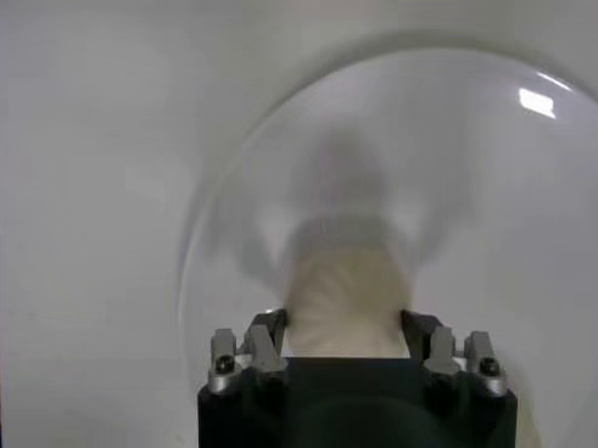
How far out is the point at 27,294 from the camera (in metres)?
0.26

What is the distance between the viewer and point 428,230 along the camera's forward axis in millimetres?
251

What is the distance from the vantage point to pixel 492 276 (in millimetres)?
253

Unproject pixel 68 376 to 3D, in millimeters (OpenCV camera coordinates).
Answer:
(-147, 98, 264)

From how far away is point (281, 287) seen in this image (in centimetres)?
25.1

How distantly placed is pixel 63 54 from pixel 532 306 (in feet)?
1.13

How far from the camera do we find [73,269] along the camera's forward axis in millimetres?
263

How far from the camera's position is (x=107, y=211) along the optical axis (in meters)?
0.26

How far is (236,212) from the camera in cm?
25.2

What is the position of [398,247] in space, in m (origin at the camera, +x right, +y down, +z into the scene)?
(0.064, 0.015, 0.250)

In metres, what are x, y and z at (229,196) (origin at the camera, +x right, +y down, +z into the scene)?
(-0.043, -0.017, 0.252)

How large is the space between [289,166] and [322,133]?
2.9 centimetres

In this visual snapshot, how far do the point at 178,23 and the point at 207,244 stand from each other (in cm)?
14.2

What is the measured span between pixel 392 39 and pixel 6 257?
284mm

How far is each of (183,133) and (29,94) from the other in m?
0.10

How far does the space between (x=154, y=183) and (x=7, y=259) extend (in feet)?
0.34

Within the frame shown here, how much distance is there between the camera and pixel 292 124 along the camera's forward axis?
0.25m

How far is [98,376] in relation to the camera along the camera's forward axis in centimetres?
26.3
